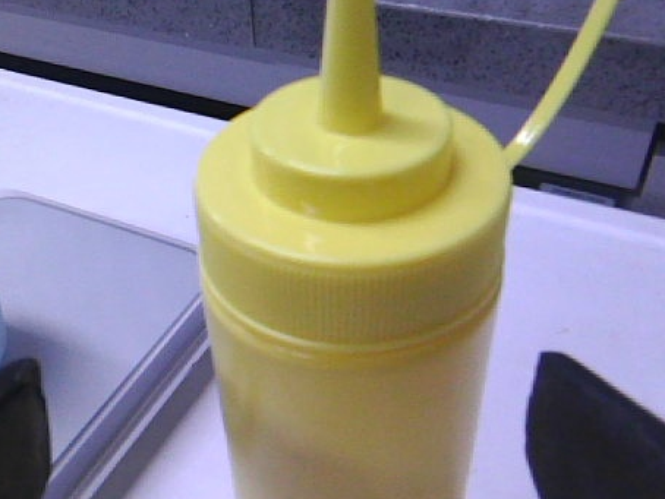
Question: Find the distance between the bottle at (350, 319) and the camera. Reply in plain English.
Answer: The bottle at (350, 319) has a depth from the camera of 13.0 cm.

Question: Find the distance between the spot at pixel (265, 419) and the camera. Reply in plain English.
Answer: The spot at pixel (265, 419) has a depth from the camera of 15.7 cm.

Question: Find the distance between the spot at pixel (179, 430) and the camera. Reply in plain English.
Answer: The spot at pixel (179, 430) has a depth from the camera of 28.7 cm.

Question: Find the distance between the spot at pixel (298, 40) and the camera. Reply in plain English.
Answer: The spot at pixel (298, 40) has a depth from the camera of 40.7 cm.

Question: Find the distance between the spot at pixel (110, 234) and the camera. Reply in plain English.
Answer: The spot at pixel (110, 234) has a depth from the camera of 32.5 cm.

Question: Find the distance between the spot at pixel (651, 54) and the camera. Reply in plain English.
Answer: The spot at pixel (651, 54) has a depth from the camera of 33.6 cm.

